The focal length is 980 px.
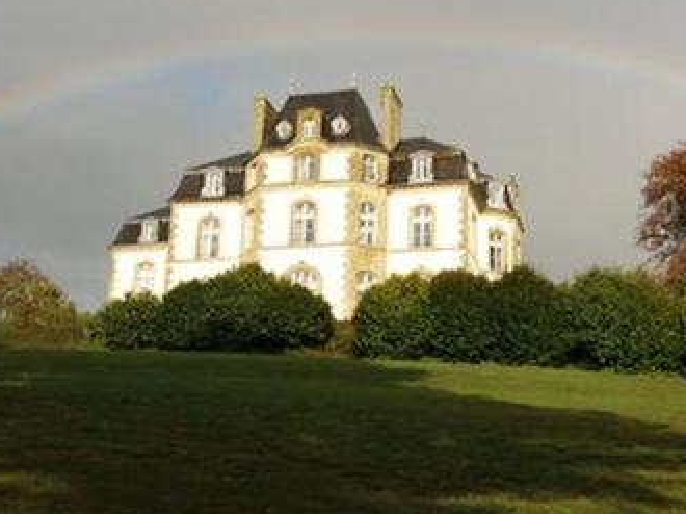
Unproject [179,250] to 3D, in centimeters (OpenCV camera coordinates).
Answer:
(-914, -37, 5471)

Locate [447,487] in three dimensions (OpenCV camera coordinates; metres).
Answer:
(0.93, 2.03, 8.83)

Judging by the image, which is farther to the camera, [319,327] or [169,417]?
[319,327]

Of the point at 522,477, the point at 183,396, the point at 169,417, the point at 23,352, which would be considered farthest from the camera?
the point at 23,352

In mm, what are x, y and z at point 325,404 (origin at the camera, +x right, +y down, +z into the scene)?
(-275, 2261, 15306)

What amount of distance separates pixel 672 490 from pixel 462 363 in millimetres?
23097

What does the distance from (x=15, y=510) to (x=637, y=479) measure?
5.97 m

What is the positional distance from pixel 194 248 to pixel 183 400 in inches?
1590

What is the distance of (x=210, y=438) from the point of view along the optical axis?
10977 millimetres

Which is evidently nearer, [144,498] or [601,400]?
[144,498]

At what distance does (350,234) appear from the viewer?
49430mm

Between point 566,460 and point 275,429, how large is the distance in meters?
3.42

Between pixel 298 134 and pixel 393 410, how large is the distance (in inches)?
1475

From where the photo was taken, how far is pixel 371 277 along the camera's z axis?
50.3m

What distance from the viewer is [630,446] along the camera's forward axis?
12509 millimetres

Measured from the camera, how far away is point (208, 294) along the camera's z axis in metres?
35.8

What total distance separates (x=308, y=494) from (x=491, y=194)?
160 ft

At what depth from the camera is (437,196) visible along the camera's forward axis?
166ft

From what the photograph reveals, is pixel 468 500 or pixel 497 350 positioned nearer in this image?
pixel 468 500

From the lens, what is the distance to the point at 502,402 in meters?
17.7

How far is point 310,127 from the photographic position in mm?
50752

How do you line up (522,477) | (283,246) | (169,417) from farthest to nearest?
(283,246) > (169,417) > (522,477)

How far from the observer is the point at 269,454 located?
10.1 metres
